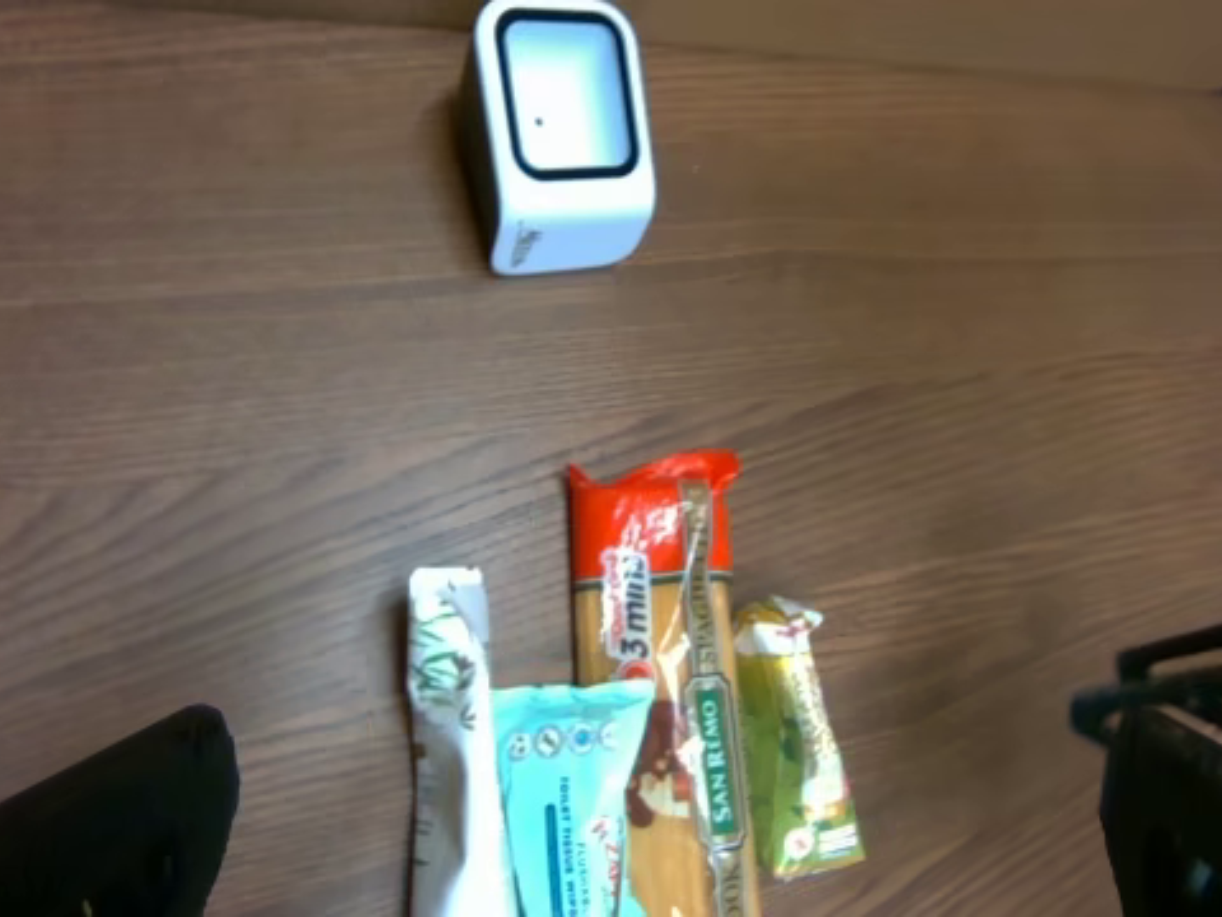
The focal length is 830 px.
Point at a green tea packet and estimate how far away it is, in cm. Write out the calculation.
Location: (800, 803)
Opposite edges: (745, 745), (830, 729)
Apparent size = sqrt((830 - 745)**2 + (745 - 729)**2) = 86 px
Physical size ~ 4.4 cm
Depth = focal length * physical size / apparent size = 830 * 4.4 / 86 = 42.5 cm
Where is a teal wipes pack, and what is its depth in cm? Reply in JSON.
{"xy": [568, 727], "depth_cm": 38.3}
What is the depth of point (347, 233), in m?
0.44
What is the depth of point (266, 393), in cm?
40.4
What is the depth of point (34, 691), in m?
0.34
